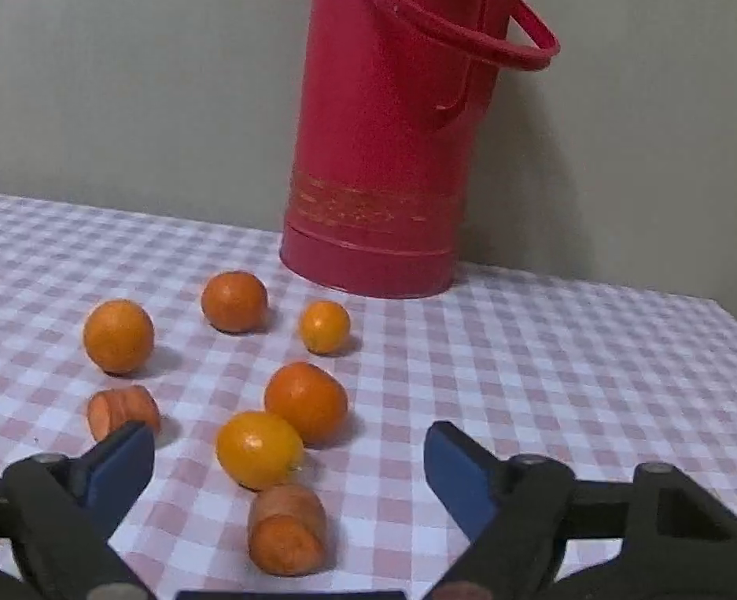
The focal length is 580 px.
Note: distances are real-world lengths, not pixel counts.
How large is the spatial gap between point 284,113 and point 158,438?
1.294ft

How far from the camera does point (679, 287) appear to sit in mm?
607

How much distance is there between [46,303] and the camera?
1.157 ft

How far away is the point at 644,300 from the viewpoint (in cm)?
56.0

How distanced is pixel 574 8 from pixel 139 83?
45.2cm

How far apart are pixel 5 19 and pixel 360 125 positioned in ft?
1.49

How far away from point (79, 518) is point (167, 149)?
56.3cm

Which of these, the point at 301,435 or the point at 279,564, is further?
the point at 301,435

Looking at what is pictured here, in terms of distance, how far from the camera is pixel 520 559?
0.222ft

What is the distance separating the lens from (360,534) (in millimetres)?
224

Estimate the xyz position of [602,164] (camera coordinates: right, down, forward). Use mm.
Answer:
(245, -137, 563)

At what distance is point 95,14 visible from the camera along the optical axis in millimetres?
520

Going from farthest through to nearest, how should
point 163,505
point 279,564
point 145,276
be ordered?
point 145,276
point 163,505
point 279,564

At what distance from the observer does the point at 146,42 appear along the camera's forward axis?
1.743ft

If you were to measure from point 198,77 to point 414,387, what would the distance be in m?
0.40

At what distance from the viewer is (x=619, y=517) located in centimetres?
8.8

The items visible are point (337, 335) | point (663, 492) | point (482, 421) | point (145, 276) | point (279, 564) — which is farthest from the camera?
point (145, 276)

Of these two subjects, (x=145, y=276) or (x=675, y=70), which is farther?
(x=675, y=70)

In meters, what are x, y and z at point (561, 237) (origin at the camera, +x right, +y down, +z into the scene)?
(0.205, -0.064, 0.593)

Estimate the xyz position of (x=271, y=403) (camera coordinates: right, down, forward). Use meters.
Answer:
(-0.044, 0.048, 0.266)

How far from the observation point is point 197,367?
31.9 centimetres

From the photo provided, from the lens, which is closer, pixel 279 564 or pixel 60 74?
pixel 279 564

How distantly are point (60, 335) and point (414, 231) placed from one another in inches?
10.40
